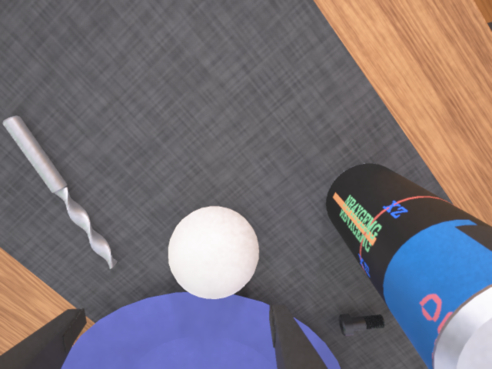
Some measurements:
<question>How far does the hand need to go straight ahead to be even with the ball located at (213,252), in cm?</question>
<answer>4cm</answer>
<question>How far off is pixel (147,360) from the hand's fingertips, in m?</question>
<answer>0.16m</answer>
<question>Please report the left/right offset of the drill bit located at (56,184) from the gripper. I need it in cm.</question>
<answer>left 9cm</answer>
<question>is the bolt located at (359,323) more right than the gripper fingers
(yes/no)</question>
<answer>yes</answer>
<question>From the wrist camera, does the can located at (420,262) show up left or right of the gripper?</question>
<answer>right</answer>
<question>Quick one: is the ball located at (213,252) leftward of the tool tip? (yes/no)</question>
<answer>no</answer>
